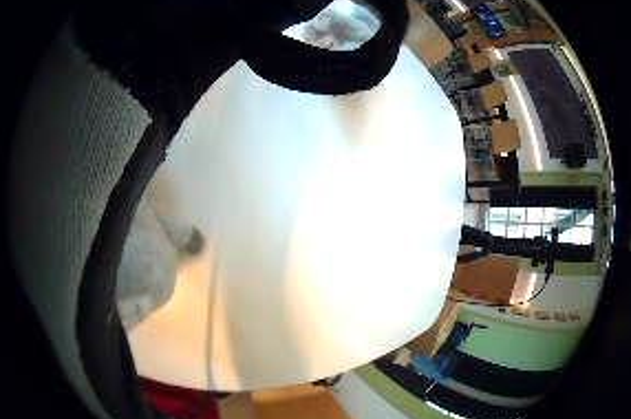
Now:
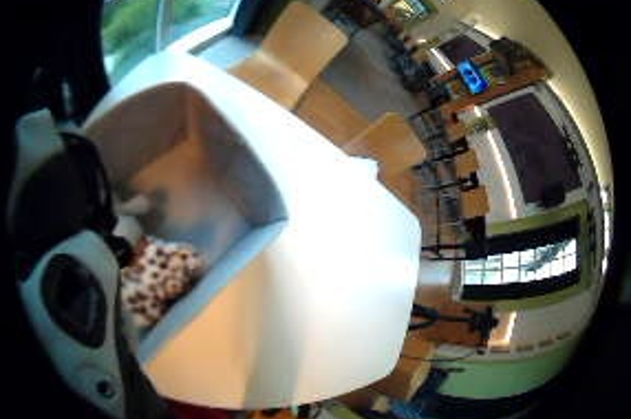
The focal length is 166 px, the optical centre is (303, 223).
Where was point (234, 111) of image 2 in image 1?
out of view
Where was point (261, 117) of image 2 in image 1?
out of view
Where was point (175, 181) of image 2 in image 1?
out of view
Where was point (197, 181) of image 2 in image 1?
out of view
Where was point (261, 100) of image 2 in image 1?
out of view
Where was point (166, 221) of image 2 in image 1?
out of view
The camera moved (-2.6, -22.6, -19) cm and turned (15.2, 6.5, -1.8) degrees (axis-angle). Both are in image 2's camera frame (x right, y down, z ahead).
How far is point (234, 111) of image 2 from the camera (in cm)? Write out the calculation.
Same point in image 1: out of view, so can't triangulate
Estimated depth ≈ 29.9 cm
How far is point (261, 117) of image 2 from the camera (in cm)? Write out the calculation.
Same point in image 1: out of view, so can't triangulate
Estimated depth ≈ 33.3 cm
